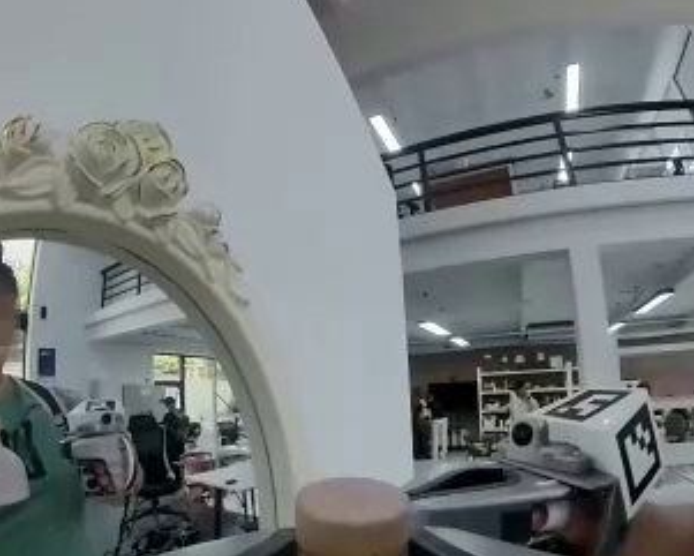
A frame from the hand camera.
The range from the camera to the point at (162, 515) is 2.77 m.
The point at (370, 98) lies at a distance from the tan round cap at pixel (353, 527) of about 5.08 m.
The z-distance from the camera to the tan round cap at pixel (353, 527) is 0.08 m.
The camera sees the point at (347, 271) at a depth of 0.66 m.
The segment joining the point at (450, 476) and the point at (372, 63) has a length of 4.76 m.
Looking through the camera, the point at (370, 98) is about 4.52 m away.
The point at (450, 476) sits 0.20 m from the camera.
